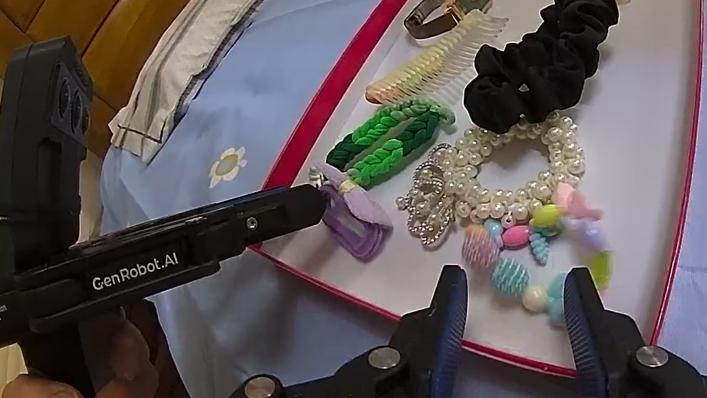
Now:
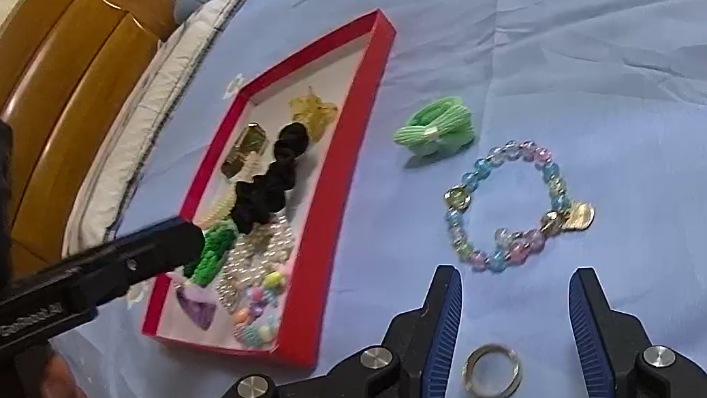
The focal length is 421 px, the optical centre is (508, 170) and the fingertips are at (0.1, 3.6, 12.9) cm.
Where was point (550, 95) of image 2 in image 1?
out of view
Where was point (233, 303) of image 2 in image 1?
[440, 236]
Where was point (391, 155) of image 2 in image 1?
out of view
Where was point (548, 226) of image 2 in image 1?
out of view
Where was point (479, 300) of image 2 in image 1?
out of view
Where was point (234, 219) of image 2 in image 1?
[463, 102]
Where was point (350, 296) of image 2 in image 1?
out of view
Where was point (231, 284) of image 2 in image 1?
[443, 204]
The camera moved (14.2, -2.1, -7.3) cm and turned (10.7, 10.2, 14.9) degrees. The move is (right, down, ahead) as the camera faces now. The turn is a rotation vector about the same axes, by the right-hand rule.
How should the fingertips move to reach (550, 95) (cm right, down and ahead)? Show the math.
Match in image 1: out of view, so can't triangulate
Estimated depth: about 22.7 cm
Right of the camera = (x - centre x) * depth / focal length = (550 - 508) * 22.7 / 421 = 2.3 cm
Down from the camera = (y - centre y) * depth / focal length = (95 - 170) * 22.7 / 421 = -4.0 cm
Offset = (right, down, depth) - fingertips = (2.3, -4.0, 22.7) - (0.1, 3.6, 12.9) = (2.2, -7.6, 9.8) cm
Between the fingers? no
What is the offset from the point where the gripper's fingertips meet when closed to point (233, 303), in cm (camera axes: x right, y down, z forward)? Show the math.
Match in image 1: (440, 236)
Lens distortion: too large to triangulate
Estimated depth: about 23.3 cm
Right of the camera: about -18.9 cm
Down from the camera: about 9.2 cm
Offset = (right, down, depth) - fingertips = (-18.9, 9.2, 23.3) - (0.1, 3.6, 12.9) = (-19.0, 5.6, 10.4) cm
Between the fingers? no
